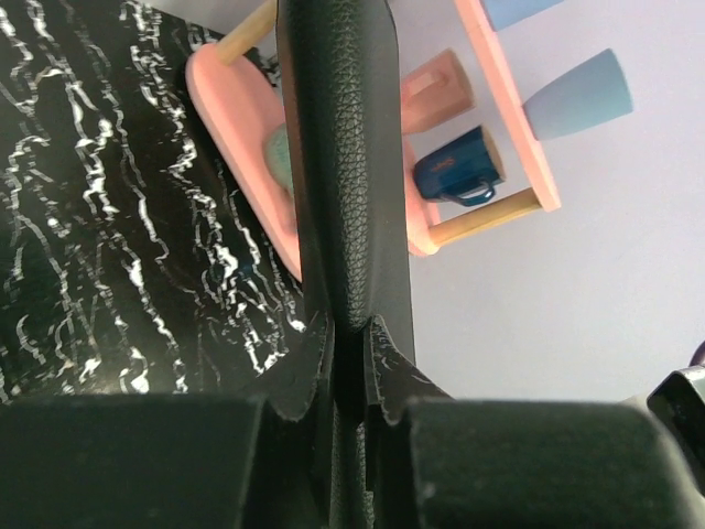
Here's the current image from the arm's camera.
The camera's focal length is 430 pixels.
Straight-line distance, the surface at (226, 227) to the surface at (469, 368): 0.494 m.
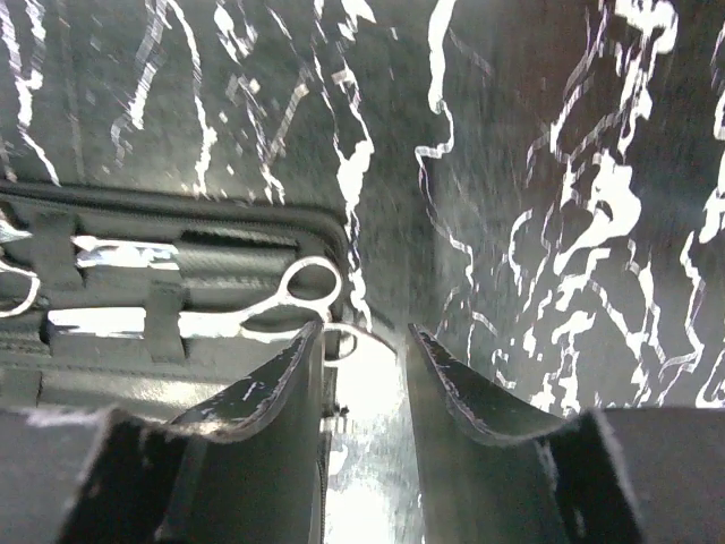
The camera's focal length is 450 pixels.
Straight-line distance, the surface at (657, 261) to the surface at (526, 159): 0.087 m.
